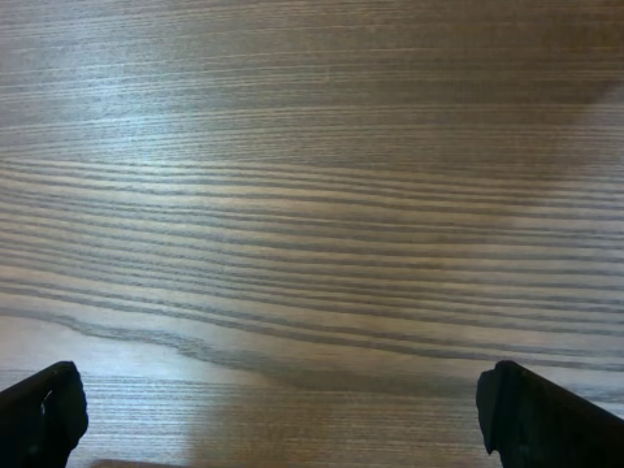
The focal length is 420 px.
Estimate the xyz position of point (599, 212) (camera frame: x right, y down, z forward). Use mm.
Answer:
(177, -13, 267)

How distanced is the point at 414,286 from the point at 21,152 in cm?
28.3

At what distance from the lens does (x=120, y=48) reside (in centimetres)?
27.3

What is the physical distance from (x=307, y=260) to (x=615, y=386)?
0.692ft

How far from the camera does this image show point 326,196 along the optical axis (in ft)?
0.900

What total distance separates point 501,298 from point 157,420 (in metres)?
0.248

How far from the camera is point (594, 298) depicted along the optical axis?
27.2cm

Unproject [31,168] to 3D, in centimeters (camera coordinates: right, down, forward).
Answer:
(-19.5, -4.6, 28.2)

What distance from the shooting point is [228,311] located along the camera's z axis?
284mm

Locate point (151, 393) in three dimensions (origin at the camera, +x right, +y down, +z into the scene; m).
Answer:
(-0.114, 0.113, 0.291)

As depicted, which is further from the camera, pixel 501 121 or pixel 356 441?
pixel 356 441

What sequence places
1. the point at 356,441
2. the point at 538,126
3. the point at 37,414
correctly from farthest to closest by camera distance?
the point at 356,441 > the point at 538,126 > the point at 37,414

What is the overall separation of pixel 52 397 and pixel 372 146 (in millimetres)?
227

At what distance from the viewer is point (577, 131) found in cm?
26.4

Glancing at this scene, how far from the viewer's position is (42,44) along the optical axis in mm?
275

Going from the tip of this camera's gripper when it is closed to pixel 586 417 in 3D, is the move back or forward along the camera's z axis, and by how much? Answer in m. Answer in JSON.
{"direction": "back", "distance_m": 0.025}

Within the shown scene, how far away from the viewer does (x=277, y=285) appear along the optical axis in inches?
11.05

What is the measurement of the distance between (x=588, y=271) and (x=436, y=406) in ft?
0.421

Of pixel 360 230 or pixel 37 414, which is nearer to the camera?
pixel 37 414

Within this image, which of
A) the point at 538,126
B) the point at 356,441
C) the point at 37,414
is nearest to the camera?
the point at 37,414

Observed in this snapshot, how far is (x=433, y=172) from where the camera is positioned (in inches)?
10.64

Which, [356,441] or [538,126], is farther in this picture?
[356,441]

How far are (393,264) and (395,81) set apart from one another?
116mm

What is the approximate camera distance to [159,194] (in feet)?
0.916

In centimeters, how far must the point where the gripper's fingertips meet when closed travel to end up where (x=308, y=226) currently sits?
18.6

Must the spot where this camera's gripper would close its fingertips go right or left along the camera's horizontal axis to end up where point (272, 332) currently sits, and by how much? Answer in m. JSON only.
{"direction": "left", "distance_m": 0.021}

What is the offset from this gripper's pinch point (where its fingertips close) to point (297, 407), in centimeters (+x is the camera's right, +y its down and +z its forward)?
(-0.4, 8.5, 19.2)
